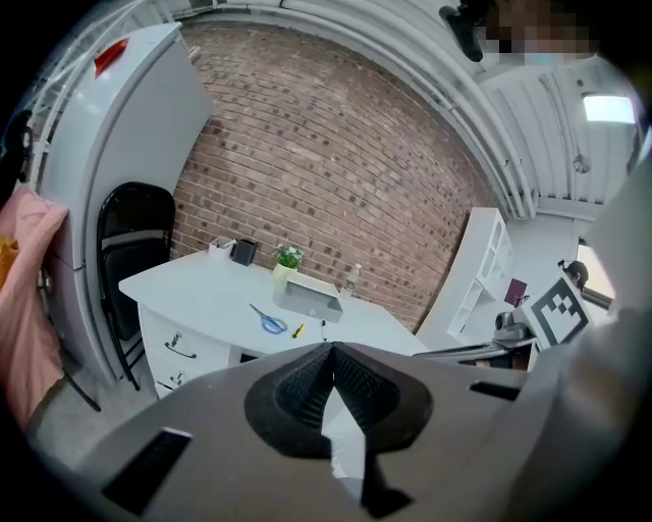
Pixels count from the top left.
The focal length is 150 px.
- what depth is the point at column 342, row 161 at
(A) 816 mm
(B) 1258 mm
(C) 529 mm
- (A) 816 mm
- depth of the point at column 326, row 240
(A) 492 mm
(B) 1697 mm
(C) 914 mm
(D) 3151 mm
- (C) 914 mm
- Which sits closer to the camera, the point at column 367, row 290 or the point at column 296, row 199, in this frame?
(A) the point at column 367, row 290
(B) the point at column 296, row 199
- (B) the point at column 296, row 199
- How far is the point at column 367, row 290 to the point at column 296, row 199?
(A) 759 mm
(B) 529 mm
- (A) 759 mm
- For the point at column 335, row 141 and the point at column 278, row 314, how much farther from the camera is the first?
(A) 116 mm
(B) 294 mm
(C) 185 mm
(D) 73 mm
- (B) 294 mm
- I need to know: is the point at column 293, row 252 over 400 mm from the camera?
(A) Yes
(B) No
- (A) Yes
